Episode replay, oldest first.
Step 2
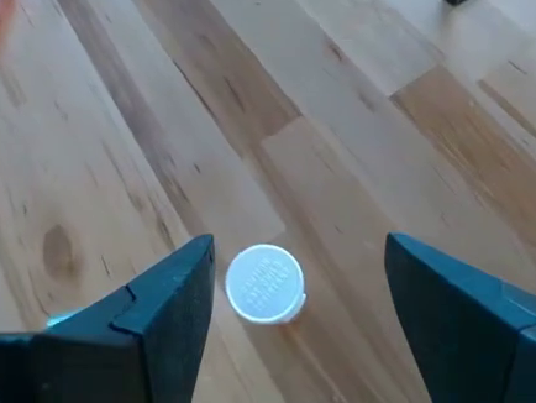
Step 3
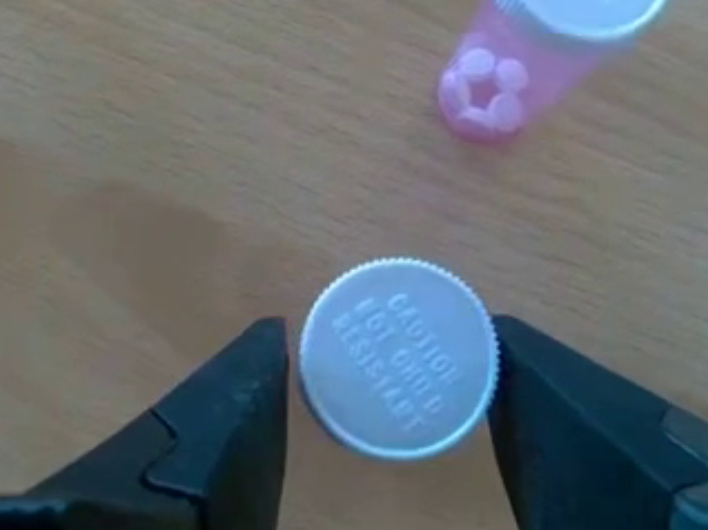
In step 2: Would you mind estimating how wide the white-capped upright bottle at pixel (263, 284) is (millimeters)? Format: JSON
{"value_mm": 27}
